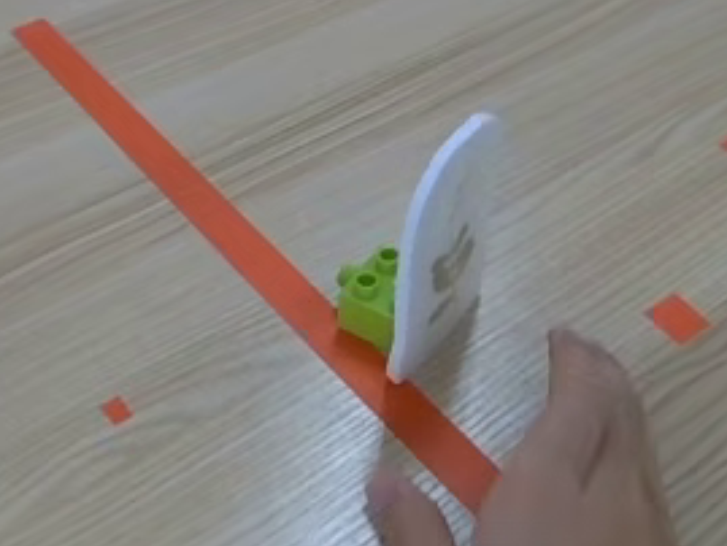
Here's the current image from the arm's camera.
whether the spot at (x=593, y=490) is farther from the viewer than the green block seen at (x=368, y=295) Answer: nope
how far away is the spot at (x=644, y=139) from the green block seen at (x=368, y=295)
Give it in millimeters. Roughly is fine. Use a full sentence. Answer: Measured point to point, the green block seen at (x=368, y=295) and the spot at (x=644, y=139) are 178 mm apart.
What's the camera depth reading for the spot at (x=301, y=382) in millimeters? Roughly is fine. Use a full sentence. Answer: The z-distance from the camera to the spot at (x=301, y=382) is 385 mm.
